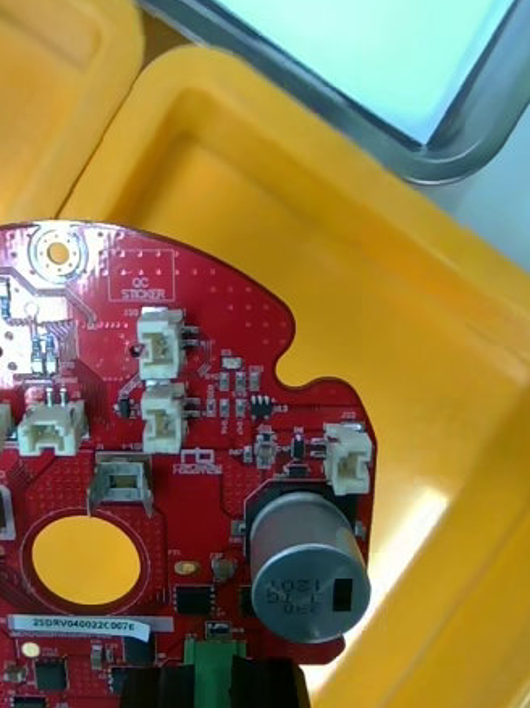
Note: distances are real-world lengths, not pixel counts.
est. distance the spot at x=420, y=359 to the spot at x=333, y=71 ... 14.6 centimeters
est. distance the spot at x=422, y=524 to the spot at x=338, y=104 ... 22.2 centimeters
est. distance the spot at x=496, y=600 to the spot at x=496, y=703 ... 5.3 centimeters
